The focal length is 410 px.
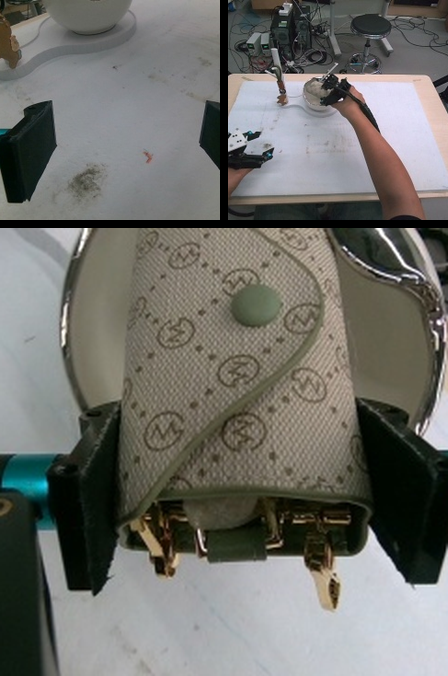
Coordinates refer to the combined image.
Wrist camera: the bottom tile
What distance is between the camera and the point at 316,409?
0.09 m

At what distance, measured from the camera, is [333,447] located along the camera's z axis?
8.8 centimetres

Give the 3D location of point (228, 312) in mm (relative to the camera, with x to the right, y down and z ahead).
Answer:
(1, -33, 96)

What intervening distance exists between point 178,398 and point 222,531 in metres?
0.03

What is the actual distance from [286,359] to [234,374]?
0.01 m

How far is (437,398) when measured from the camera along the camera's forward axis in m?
0.12

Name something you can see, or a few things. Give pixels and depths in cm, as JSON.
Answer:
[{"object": "patterned key pouch", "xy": [235, 385], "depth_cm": 8.9}, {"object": "bowl", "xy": [392, 350], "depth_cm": 13.0}]

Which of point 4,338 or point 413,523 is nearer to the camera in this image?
point 413,523

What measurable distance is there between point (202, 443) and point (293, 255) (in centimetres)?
5.4

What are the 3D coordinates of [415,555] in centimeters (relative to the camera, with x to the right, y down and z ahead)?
(3.8, 2.1, 8.2)

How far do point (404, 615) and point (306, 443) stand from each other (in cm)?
17.6

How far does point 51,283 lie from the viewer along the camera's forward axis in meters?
0.21

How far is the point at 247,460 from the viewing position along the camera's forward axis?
8.4cm

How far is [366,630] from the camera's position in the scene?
0.689 feet

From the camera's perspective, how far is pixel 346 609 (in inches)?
8.24

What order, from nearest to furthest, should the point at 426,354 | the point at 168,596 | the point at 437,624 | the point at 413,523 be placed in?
the point at 413,523 → the point at 426,354 → the point at 168,596 → the point at 437,624

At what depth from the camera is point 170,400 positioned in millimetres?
91

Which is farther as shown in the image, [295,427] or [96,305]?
[96,305]
